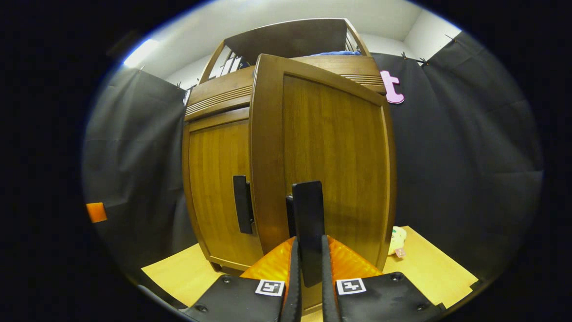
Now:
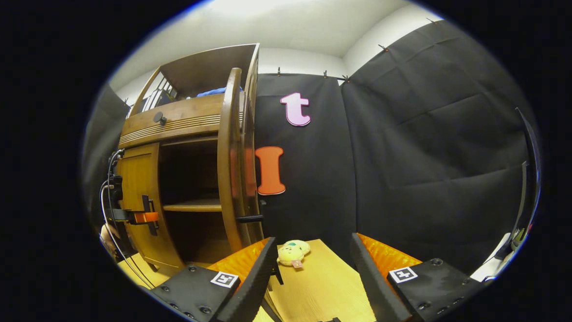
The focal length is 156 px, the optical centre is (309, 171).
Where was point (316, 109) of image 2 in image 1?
[407, 89]
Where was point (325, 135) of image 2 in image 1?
[420, 116]
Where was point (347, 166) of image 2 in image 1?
[442, 150]
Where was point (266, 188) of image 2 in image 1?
hidden
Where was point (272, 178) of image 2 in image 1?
hidden
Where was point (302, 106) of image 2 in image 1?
[394, 84]
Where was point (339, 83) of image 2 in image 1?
[419, 65]
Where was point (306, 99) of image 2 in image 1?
[396, 77]
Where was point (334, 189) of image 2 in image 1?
[431, 174]
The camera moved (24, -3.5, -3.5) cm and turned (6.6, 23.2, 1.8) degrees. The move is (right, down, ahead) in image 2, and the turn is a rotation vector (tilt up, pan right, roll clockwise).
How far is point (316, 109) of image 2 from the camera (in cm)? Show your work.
Same point in image 1: (407, 89)
Lens distortion: too large to triangulate
Estimated depth ≈ 110.7 cm
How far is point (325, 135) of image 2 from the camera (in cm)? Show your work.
Same point in image 1: (420, 116)
Lens distortion: too large to triangulate
Estimated depth ≈ 108.5 cm
